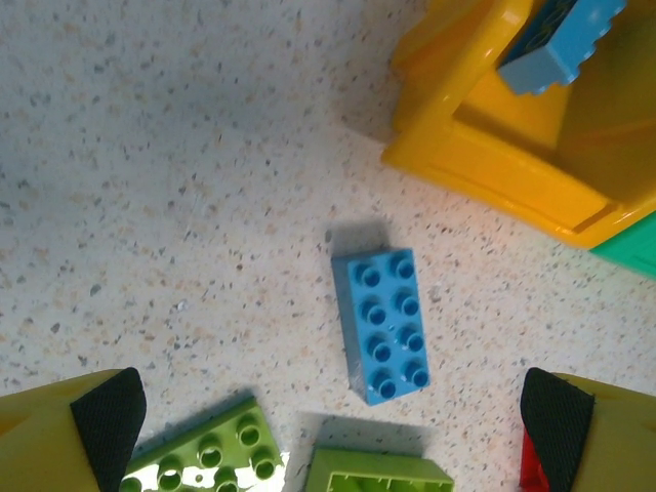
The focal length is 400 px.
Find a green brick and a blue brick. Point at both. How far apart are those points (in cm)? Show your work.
Green brick: pixel (338, 470), depth ~ 16.3 cm
Blue brick: pixel (374, 282), depth ~ 16.4 cm
Difference in the image plane ~ 7.9 cm
Depth difference = 16.4 - 16.3 = 0.1 cm
Distance = sqrt(difference in the image plane**2 + depth difference**2) = sqrt(7.9**2 + 0.1**2) = 7.9 cm
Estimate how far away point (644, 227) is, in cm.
17.9
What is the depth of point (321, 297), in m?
0.180
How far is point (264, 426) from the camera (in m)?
0.163
